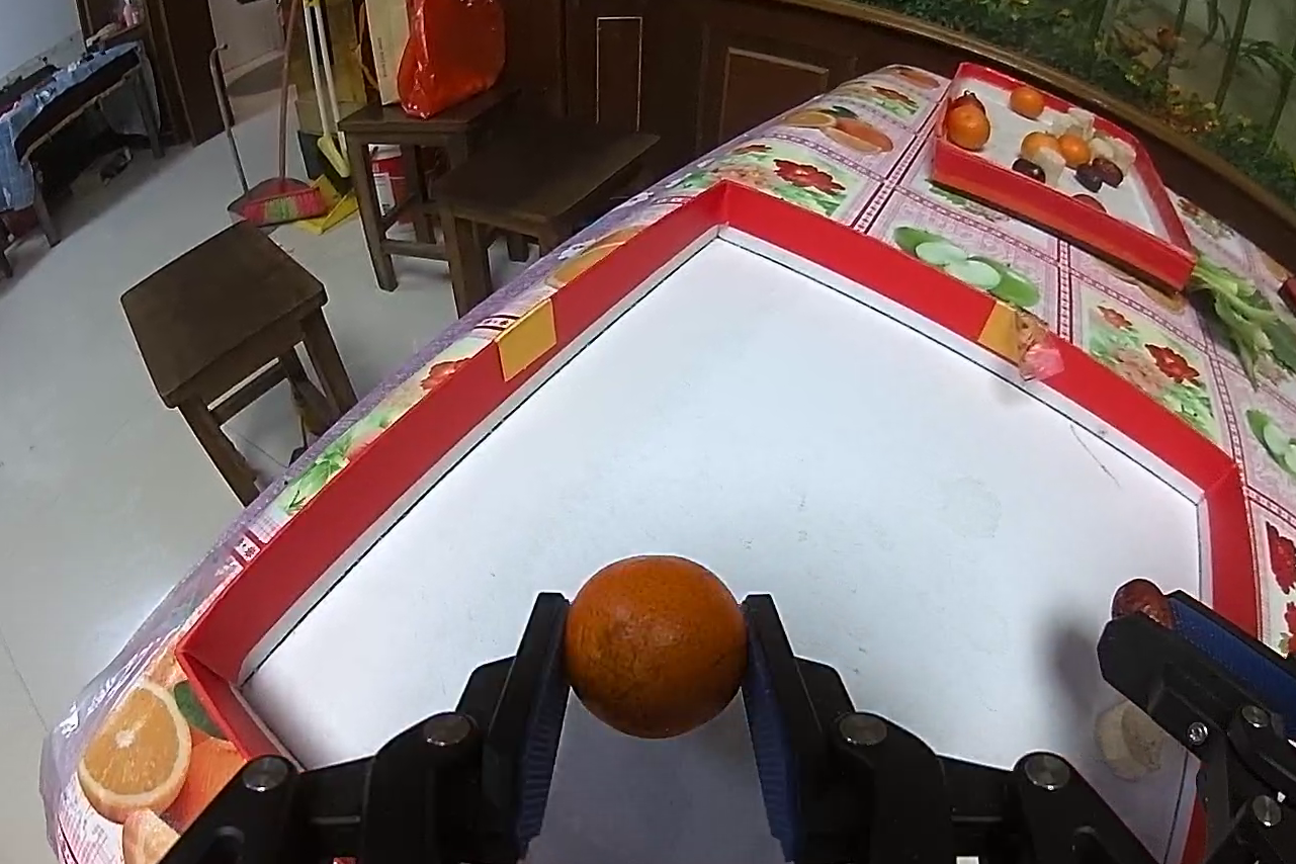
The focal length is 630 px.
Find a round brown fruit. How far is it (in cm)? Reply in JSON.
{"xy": [653, 630], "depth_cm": 9.9}
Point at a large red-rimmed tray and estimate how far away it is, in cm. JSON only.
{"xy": [276, 585], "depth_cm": 13.4}
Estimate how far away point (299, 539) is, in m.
0.14
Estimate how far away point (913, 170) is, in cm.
36.7
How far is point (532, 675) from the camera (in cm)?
9.2
